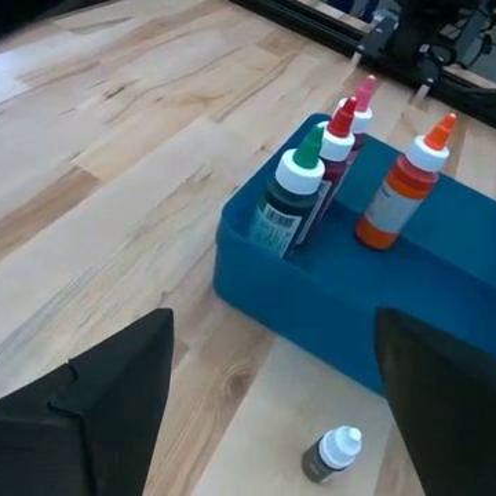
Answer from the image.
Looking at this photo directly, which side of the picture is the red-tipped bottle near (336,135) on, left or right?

Right.

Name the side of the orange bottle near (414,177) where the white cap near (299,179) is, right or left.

Left.

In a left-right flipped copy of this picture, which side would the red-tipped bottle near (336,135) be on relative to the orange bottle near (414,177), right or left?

Right.

